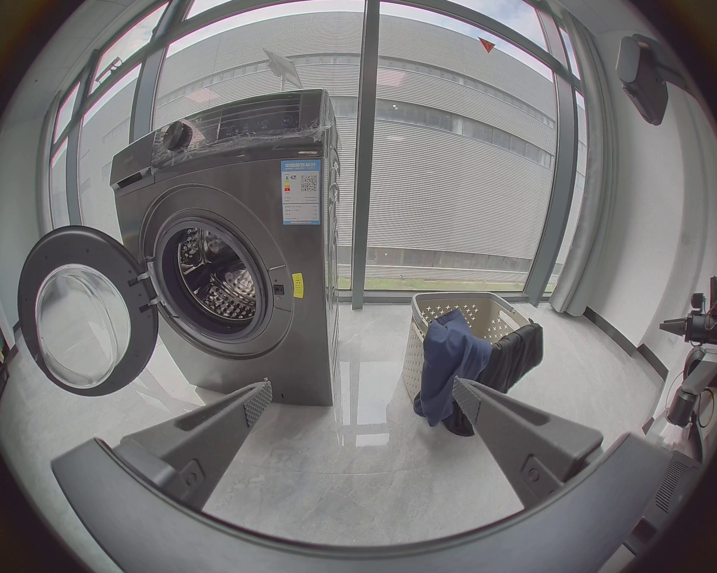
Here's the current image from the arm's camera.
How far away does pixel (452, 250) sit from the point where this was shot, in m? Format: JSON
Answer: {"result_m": 1.224}
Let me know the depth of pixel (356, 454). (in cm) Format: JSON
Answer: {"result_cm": 46.9}
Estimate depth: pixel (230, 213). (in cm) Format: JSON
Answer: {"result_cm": 31.8}
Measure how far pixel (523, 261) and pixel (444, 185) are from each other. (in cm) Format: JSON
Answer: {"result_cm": 96.4}
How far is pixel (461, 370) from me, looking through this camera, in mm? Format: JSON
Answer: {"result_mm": 400}
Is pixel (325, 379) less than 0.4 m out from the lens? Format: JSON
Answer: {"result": false}
